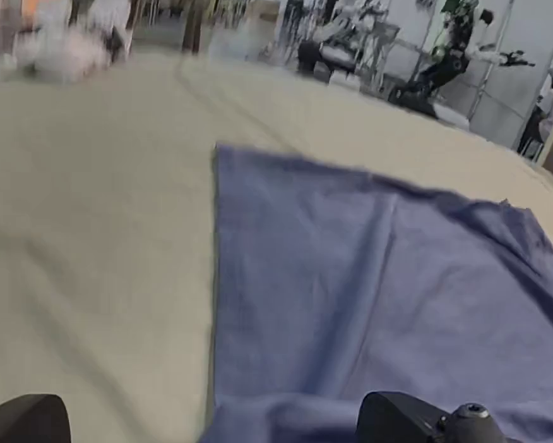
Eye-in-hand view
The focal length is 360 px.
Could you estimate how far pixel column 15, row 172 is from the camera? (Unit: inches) 12.4 inches
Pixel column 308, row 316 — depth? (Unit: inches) 10.6 inches
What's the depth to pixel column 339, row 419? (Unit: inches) 6.6 inches
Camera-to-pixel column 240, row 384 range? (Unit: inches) 8.1 inches
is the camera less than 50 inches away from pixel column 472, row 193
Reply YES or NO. YES
